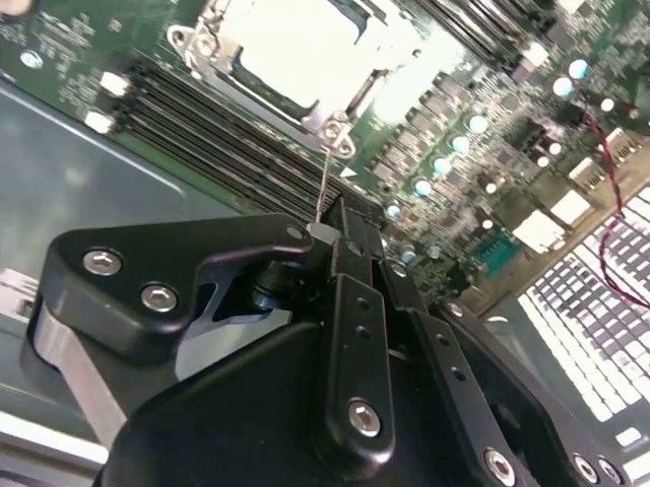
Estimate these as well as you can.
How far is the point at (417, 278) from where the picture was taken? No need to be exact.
0.26 m
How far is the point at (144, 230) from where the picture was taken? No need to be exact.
0.09 m
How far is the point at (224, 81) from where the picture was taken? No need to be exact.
0.19 m
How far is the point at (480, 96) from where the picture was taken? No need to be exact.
0.20 m
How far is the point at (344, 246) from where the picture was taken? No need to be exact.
0.12 m
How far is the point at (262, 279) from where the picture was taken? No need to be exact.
0.11 m
